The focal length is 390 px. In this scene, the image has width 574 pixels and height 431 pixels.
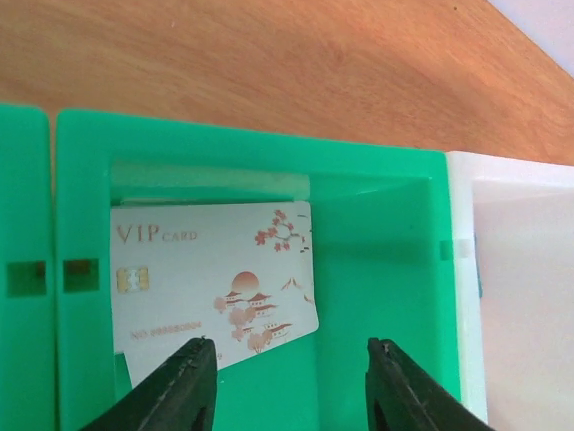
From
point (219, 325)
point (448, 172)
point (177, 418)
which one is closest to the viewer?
point (177, 418)

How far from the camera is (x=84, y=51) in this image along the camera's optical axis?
0.519 feet

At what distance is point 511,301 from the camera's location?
231mm

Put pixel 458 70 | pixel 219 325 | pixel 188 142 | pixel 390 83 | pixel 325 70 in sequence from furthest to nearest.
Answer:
pixel 458 70, pixel 390 83, pixel 325 70, pixel 219 325, pixel 188 142

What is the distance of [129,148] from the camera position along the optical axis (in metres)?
0.087

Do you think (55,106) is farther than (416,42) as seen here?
No

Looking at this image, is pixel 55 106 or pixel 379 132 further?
pixel 379 132

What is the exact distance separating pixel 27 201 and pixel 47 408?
1.63 inches

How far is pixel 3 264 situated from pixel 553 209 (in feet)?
0.791

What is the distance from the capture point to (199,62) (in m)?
0.181

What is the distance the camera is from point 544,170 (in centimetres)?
16.9

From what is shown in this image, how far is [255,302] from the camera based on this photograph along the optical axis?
6.78 inches

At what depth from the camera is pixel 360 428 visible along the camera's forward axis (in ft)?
0.543

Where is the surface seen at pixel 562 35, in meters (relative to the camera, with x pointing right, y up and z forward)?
(0.221, 0.144, 0.312)

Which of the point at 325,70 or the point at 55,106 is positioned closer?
the point at 55,106

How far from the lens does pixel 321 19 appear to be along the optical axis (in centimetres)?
21.7

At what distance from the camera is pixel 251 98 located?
0.193m

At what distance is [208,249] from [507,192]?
146mm

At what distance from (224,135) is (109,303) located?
4.7cm

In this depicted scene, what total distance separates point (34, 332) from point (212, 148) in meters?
0.055

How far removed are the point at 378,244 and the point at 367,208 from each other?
0.051 feet

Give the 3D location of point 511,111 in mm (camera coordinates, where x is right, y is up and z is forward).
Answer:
(172, 80, 299)

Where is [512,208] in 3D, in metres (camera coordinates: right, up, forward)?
(0.133, 0.004, 0.229)
